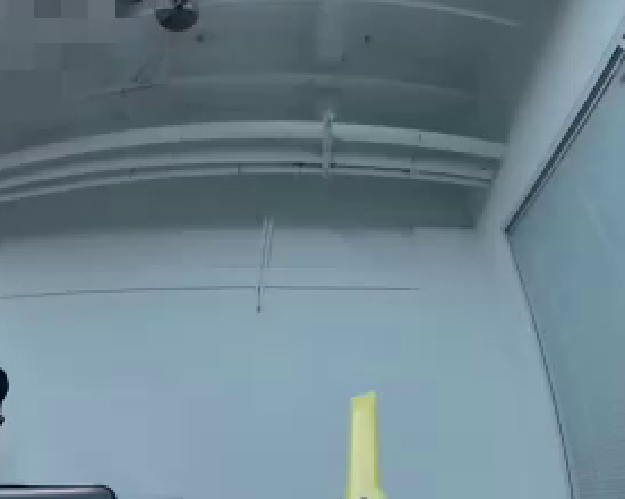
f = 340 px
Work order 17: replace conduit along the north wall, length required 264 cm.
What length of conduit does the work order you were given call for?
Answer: The work order calls for 264 cm of conduit.
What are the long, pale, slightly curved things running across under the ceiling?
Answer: They look like pipes or conduits running along below the ceiling.
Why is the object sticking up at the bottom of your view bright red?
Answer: It's yellow, not red.
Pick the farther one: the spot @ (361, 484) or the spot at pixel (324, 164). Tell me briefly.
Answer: That would be the spot at pixel (324, 164).
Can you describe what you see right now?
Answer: I see a pale bluish wall and a ceiling with pipes, a glassy panel on the right, a yellow object rising from the bottom edge, and part of a dark-edged object at the lower left.
